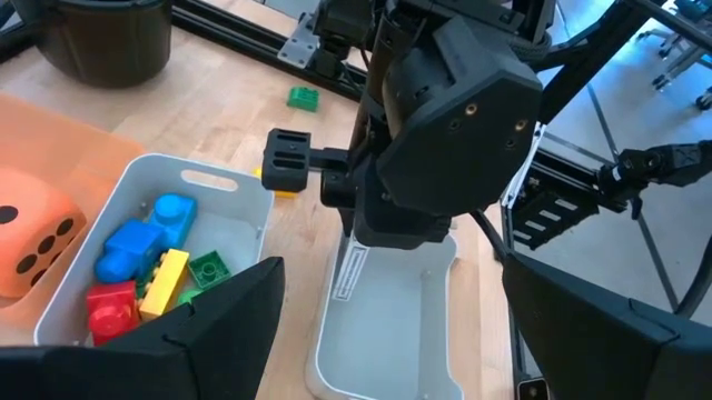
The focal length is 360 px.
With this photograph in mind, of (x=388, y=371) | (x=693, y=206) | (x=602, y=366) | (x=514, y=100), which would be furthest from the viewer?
(x=693, y=206)

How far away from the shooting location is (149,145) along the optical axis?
448 mm

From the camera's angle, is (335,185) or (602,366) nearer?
(602,366)

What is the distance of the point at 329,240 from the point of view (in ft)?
1.493

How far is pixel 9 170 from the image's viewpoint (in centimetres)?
29.3

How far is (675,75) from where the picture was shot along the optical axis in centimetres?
384.7

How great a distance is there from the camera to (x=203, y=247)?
0.394 meters

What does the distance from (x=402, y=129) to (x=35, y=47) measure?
0.582 m

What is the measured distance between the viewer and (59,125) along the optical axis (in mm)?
419

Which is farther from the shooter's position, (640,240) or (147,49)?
(640,240)

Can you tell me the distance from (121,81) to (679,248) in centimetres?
299.7

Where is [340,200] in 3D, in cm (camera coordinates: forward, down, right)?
(27.6, -0.2, -1.4)

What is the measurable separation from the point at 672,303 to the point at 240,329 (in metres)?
2.580

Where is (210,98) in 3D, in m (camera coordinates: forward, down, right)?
(0.527, -0.155, -0.217)

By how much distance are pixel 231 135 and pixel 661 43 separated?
5753mm

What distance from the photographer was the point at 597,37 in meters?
0.491

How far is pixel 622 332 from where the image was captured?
6.3cm

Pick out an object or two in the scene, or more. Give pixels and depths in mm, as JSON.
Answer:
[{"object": "brick tray", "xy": [223, 190], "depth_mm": 386}]
